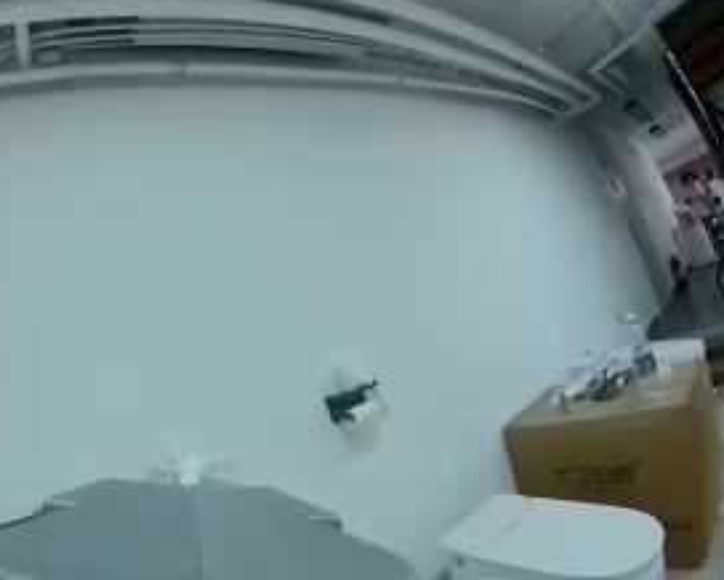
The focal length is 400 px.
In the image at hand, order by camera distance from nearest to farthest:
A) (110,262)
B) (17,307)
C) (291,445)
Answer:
(17,307) → (110,262) → (291,445)

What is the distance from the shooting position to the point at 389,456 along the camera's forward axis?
4.770 ft

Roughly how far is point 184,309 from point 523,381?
168.9 cm

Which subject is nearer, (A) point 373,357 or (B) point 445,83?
(A) point 373,357

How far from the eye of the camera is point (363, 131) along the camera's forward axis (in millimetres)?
2030

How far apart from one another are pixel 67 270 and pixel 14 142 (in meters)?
0.54

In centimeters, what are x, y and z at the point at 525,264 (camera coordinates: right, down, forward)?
(94.2, -15.4, 248.2)

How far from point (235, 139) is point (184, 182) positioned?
1.069 ft

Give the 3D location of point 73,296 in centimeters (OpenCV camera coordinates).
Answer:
(-81.1, -0.5, 95.2)

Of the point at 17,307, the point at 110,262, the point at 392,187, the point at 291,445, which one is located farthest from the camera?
the point at 392,187

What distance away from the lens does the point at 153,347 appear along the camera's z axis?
105.3 cm

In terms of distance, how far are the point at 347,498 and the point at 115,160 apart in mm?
1419

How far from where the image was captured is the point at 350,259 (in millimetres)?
1650

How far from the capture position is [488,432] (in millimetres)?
1824

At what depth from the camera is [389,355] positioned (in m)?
1.60

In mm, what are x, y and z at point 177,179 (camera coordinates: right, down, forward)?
(-615, -411, 1308)

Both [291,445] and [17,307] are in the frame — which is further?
[291,445]

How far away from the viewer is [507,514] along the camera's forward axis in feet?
4.53

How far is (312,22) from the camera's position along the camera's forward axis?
5.328ft

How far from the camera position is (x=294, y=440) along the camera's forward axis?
1.24m

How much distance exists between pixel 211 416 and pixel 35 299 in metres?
0.64

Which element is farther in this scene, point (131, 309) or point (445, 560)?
point (445, 560)

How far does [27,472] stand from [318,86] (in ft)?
6.77
